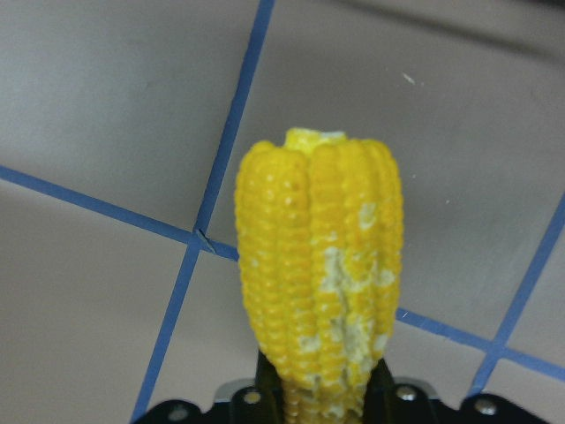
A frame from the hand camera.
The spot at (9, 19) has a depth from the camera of 0.28 metres.
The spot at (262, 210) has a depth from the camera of 0.11 metres.
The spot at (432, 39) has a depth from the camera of 0.26 metres.
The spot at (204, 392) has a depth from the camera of 0.32 metres.
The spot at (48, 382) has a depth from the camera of 0.33 metres.
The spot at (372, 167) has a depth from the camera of 0.11 metres.
